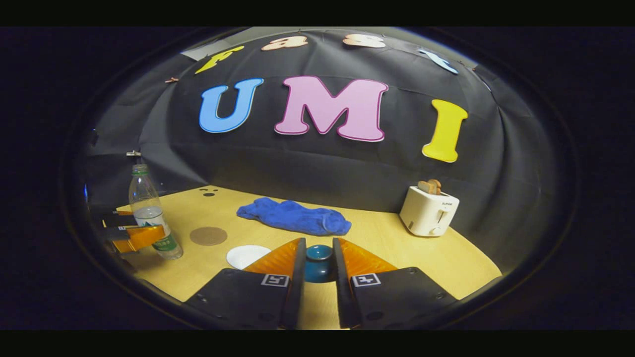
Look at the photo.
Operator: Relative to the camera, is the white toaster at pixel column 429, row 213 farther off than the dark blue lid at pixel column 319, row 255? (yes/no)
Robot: yes
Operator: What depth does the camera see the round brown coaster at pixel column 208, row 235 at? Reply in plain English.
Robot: Looking through the camera, the round brown coaster at pixel column 208, row 235 is about 33 cm away.
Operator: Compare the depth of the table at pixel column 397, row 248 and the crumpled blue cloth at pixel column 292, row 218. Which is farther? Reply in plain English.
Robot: Seen from the camera, of the table at pixel column 397, row 248 and the crumpled blue cloth at pixel column 292, row 218 the further one is the crumpled blue cloth.
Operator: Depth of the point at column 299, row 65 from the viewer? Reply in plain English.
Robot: The distance from the camera to the point at column 299, row 65 is 52 cm.
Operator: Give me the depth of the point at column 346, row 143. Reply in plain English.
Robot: The distance from the camera to the point at column 346, row 143 is 57 cm.
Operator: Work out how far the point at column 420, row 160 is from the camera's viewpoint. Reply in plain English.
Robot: The point at column 420, row 160 lies at roughly 54 cm from the camera.
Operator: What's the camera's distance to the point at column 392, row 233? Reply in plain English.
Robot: Looking through the camera, the point at column 392, row 233 is about 46 cm away.
